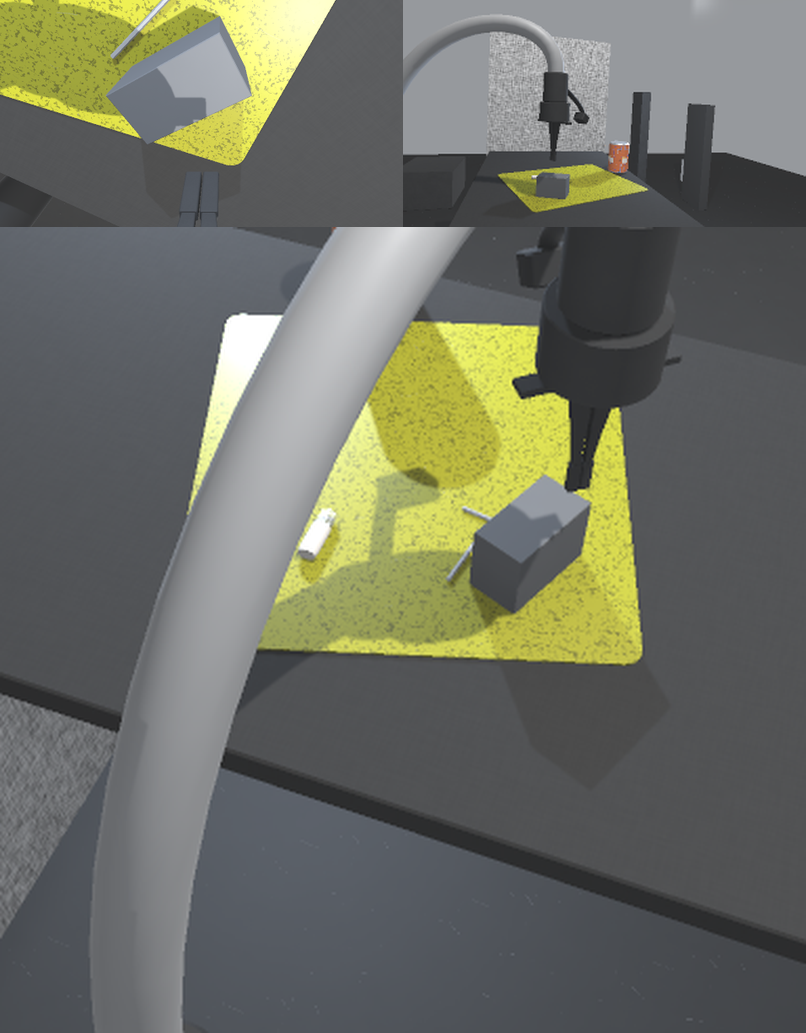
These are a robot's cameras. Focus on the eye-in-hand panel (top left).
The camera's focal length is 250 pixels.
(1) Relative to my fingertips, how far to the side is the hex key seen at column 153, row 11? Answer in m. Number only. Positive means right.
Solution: -0.039
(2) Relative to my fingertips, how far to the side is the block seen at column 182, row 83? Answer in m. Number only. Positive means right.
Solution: -0.014
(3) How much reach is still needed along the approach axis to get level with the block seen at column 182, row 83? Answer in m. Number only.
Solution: 0.047
